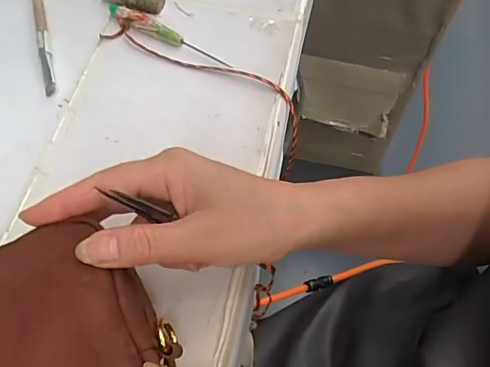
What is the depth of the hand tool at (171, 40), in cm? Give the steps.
Opposite edges: (109, 10), (233, 67)
Real size across the line of sight ≈ 11.2 cm
Apparent size = sqrt((233 - 109)^2 + (67 - 10)^2) = 136 px
Focal length ≈ 470 px
Depth = focal length * real size / apparent size = 470 * 11.2 / 136 = 38.7 cm
